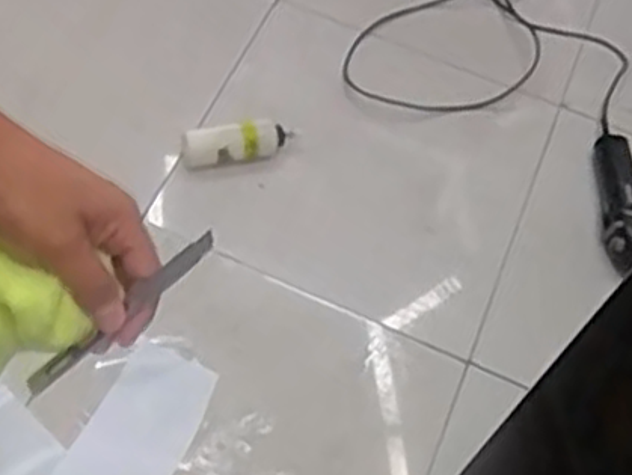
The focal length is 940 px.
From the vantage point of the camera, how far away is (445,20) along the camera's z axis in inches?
69.88

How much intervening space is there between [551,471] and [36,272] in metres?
0.271

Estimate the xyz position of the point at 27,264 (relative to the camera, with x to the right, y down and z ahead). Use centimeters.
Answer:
(-15.0, 1.4, 48.0)

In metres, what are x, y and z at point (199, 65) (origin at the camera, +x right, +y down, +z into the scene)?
(-0.236, -0.349, 1.900)

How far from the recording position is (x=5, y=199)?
46.6 centimetres

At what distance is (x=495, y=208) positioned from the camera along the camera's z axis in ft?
5.767

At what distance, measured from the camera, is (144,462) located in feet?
4.293

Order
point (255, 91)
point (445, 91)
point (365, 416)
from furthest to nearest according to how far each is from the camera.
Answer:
point (255, 91), point (445, 91), point (365, 416)

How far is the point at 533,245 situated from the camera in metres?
1.735

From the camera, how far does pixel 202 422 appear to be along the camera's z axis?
135.5 cm

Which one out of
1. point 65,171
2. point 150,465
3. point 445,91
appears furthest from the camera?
point 445,91

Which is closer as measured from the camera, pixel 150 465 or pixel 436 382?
pixel 150 465

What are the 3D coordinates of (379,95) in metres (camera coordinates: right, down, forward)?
(0.113, -0.254, 1.706)

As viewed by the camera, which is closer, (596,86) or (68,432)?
(68,432)

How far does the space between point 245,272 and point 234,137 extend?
222 millimetres

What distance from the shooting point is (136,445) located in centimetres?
131.8

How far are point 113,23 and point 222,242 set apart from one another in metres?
0.648

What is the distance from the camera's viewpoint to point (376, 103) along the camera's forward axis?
1.733 metres

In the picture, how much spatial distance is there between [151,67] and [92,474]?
92.8 centimetres

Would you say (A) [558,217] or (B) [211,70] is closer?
(A) [558,217]

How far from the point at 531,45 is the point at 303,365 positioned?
0.742m

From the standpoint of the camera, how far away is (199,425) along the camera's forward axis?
1350mm

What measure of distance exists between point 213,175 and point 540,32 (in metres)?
0.679
